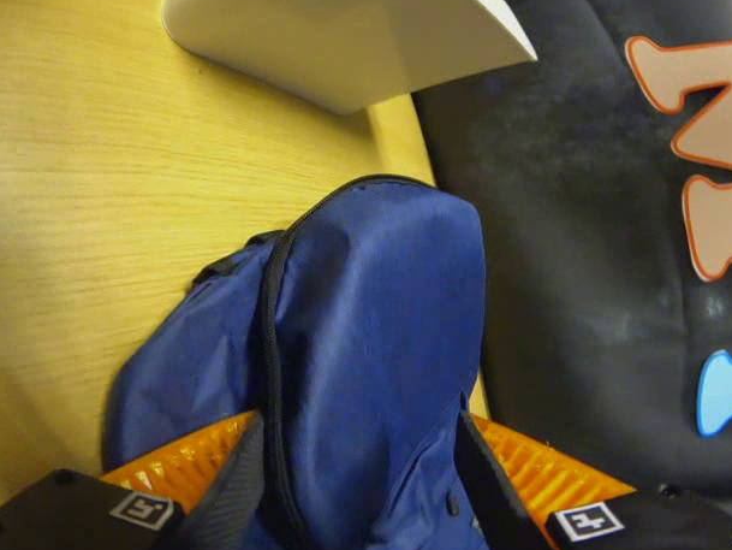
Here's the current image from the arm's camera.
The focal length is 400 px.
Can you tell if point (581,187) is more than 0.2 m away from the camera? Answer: Yes.
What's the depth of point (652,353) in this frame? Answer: 0.375 m.
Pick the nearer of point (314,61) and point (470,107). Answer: Point (314,61).
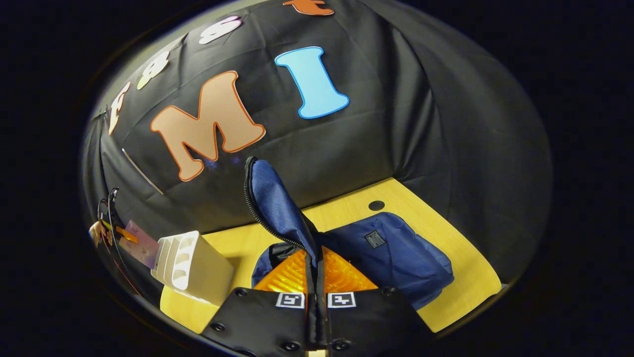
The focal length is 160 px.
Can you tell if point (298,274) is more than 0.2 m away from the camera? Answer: No.
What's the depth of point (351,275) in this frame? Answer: 0.091 m.
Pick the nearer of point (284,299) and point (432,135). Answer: Point (284,299).
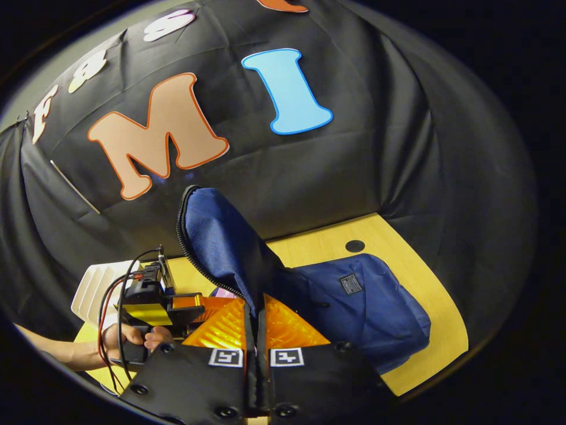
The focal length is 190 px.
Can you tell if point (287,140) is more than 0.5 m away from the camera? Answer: No.
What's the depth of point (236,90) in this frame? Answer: 0.323 m.
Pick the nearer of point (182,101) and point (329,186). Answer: Point (182,101).
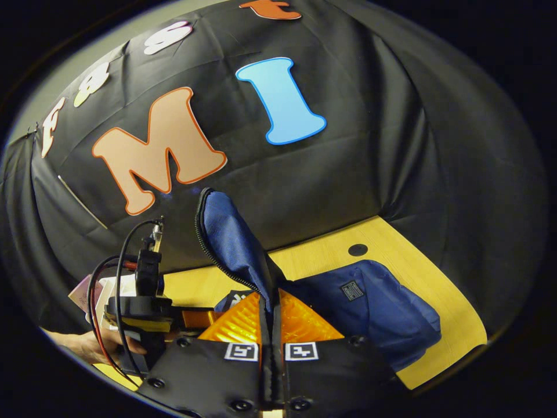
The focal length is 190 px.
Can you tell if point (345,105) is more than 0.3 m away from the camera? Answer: Yes.
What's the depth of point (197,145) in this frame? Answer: 0.374 m.
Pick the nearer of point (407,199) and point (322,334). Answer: Point (322,334).
